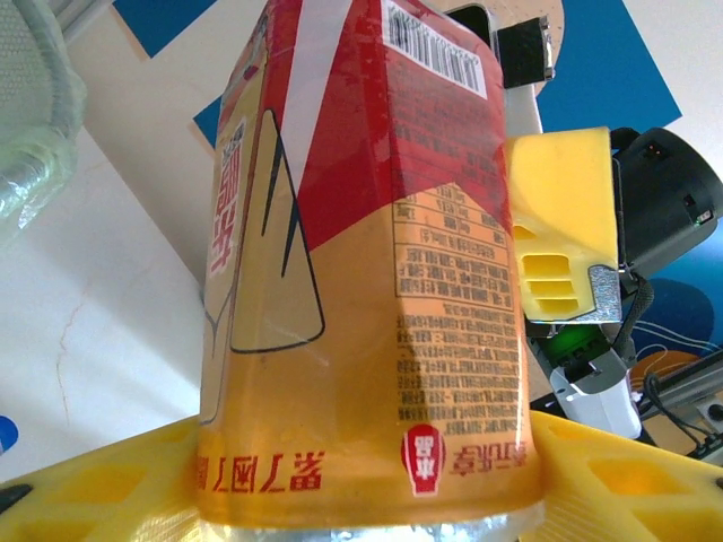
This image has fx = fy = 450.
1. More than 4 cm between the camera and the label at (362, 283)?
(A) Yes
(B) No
(A)
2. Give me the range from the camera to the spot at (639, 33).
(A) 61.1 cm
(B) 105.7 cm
(A)
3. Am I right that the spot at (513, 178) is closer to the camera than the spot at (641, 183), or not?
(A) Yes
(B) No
(A)
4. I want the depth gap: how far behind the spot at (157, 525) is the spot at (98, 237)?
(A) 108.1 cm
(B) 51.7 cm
(B)
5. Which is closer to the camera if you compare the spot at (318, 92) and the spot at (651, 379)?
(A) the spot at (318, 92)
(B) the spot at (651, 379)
(A)
